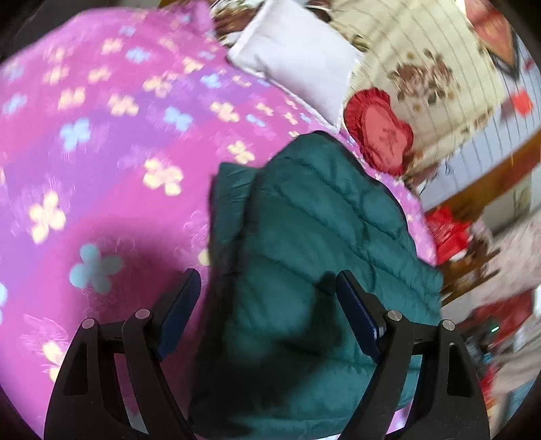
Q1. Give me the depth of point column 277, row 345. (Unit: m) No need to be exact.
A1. Approximately 0.10 meters

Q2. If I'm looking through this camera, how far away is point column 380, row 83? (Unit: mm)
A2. Approximately 668 millimeters

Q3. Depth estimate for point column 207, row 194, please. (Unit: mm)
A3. Approximately 196 millimeters

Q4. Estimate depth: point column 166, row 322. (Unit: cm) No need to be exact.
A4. Approximately 7 centimeters

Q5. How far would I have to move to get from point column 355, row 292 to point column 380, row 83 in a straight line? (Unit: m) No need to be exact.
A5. Approximately 0.97 meters

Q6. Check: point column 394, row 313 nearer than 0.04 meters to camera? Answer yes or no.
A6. No

